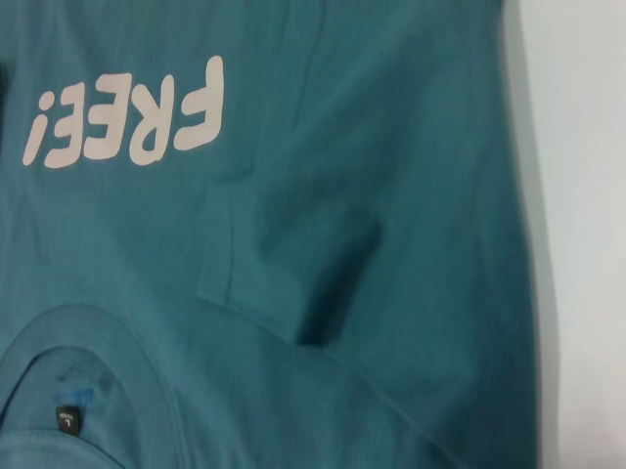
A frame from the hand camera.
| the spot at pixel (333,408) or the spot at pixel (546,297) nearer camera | the spot at pixel (546,297) |
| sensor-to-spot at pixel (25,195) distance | 15.4 inches |
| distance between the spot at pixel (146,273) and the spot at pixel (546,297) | 7.9 inches |
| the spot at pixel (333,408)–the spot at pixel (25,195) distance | 10.6 inches |
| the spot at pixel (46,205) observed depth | 14.8 inches |
